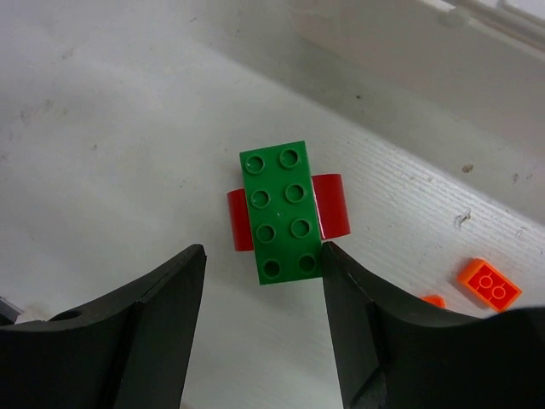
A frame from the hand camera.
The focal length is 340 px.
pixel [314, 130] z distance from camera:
7.5 in
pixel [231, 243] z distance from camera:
7.7 in
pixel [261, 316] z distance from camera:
7.6 in
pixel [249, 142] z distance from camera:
7.7 in
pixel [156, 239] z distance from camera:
8.0 in
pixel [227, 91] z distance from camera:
7.8 in
